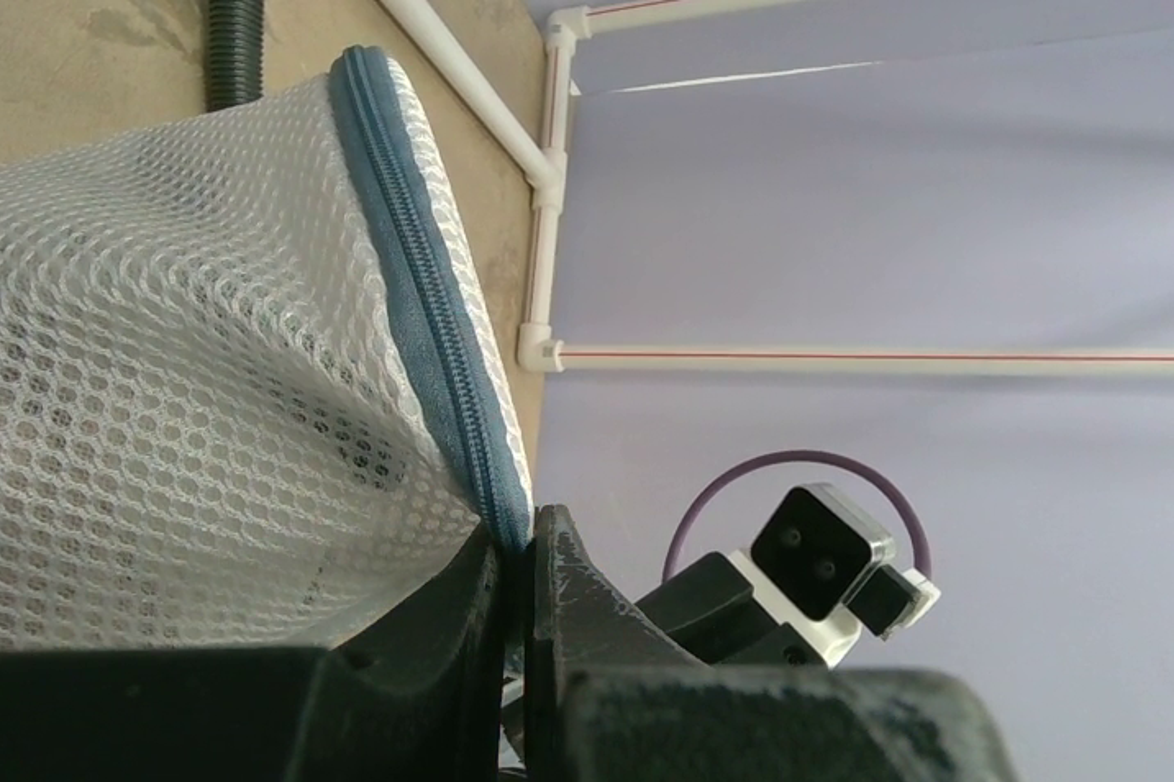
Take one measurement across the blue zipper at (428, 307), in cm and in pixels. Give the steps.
Physical size ≈ 1.3 cm
Edge pixels: (391, 320), (463, 297)
Apparent size = √((463 − 391)² + (320 − 297)²) = 76 px
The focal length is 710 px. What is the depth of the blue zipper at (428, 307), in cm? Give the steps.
Depth = focal length × physical size / apparent size = 710 × 1.3 / 76 = 12.1 cm
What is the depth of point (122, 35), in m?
0.310
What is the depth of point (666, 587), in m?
0.253
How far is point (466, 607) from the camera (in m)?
0.091
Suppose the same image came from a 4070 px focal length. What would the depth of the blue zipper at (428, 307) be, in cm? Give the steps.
Depth = focal length × physical size / apparent size = 4070 × 1.3 / 76 = 69.6 cm
